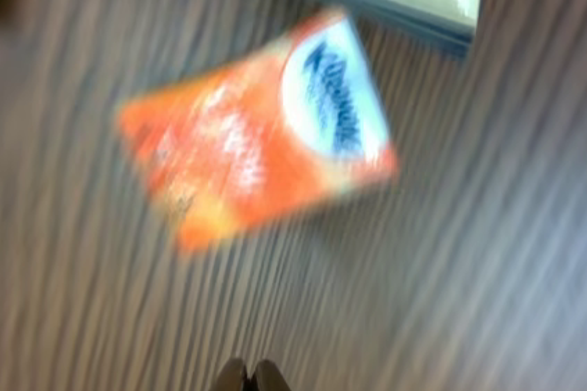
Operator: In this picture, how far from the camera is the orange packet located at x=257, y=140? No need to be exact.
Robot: About 16 centimeters.
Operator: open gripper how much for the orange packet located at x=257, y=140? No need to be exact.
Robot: About 6 centimeters.
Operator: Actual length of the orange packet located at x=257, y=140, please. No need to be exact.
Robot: About 9 centimeters.
